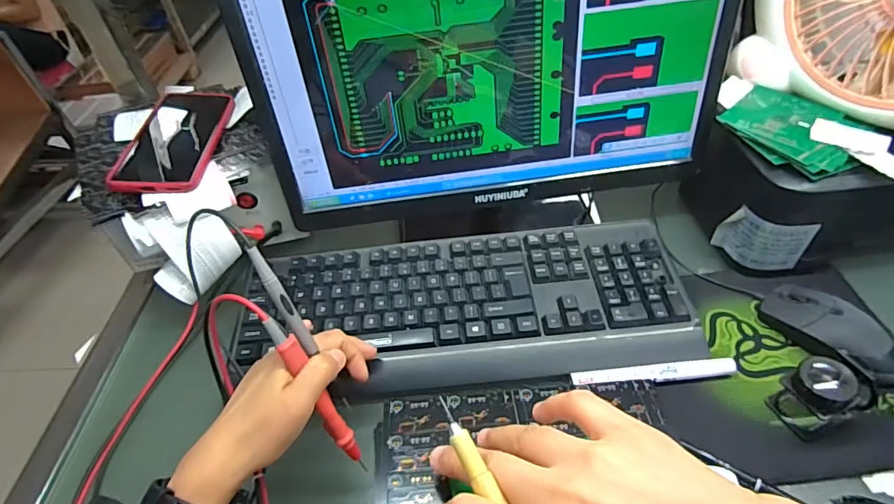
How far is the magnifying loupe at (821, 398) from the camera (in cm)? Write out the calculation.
Endpoints: (786, 427), (855, 372)
Actual span ≈ 7.0 cm
Span in the image = √((855 - 786)² + (427 - 372)²) = 88 px
Focal length ≈ 480 px
Distance = focal length × actual span / span in the image = 480 × 7.0 / 88 = 38.2 cm
